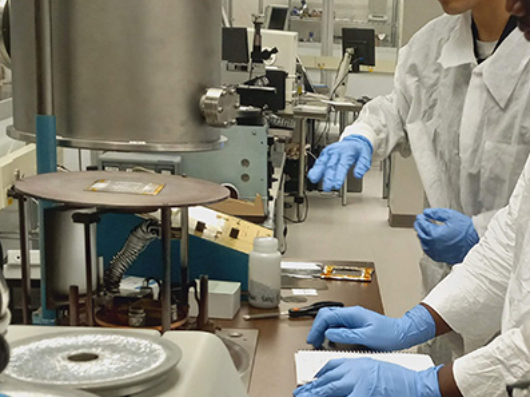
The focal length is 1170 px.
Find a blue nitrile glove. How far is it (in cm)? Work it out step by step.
Position in the image: (373, 389)
Edges: (297, 388), (441, 393)
Size in pixels = sqrt((441 - 297)**2 + (393 - 388)**2) = 144 px
Real size ~ 21.9 cm
Distance = focal length * real size / size in pixels = 1170 * 21.9 / 144 = 177.9 cm
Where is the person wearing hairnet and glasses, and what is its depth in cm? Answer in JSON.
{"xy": [457, 155], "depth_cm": 257.5}
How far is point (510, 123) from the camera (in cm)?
237.6
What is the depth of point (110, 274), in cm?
208.0
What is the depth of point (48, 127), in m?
1.93
